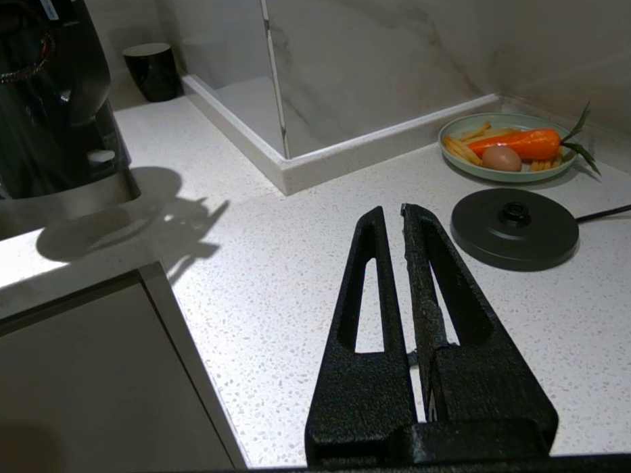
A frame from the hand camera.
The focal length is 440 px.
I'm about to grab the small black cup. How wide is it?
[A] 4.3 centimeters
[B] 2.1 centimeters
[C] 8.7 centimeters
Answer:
[C]
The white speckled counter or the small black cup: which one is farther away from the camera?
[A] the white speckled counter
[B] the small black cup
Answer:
[B]
